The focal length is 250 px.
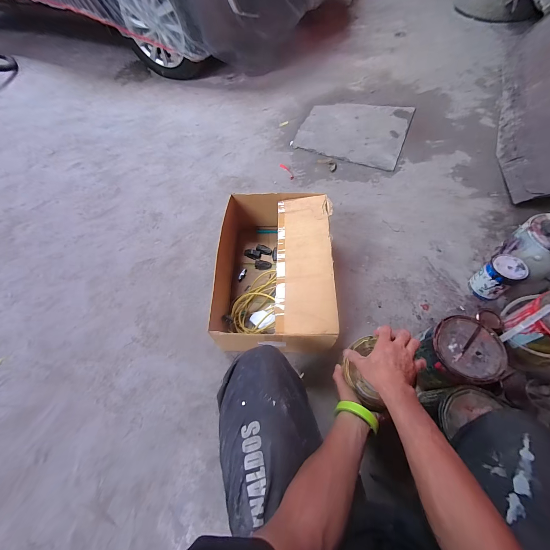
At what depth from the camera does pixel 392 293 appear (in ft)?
2.95

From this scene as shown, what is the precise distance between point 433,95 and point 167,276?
1686 mm

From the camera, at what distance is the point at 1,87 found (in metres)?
1.31

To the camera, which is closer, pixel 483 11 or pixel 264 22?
pixel 264 22

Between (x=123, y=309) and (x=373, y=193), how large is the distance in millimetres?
1108

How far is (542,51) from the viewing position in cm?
124.6

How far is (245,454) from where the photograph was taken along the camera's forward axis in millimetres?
405

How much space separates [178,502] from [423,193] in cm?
136.7

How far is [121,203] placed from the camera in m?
1.11

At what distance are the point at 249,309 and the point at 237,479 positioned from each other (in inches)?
19.90

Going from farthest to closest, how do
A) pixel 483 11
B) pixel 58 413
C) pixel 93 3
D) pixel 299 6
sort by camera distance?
pixel 483 11, pixel 299 6, pixel 93 3, pixel 58 413

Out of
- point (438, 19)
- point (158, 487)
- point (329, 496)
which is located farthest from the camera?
point (438, 19)

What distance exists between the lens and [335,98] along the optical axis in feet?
4.70

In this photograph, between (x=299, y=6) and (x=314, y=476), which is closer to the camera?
(x=314, y=476)

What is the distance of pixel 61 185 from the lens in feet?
3.71

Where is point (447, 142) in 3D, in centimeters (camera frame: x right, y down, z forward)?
(83.8, -64.4, 123.6)

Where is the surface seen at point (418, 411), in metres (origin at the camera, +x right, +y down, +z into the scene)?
(0.229, 0.216, 0.405)

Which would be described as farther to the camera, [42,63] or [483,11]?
[483,11]

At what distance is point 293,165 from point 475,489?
121.6 cm

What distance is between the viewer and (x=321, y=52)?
167.6 centimetres

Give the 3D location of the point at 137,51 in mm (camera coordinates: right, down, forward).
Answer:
(-754, -1222, 1392)

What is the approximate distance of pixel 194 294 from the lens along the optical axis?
92.0cm

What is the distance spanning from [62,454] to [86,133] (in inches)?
52.55
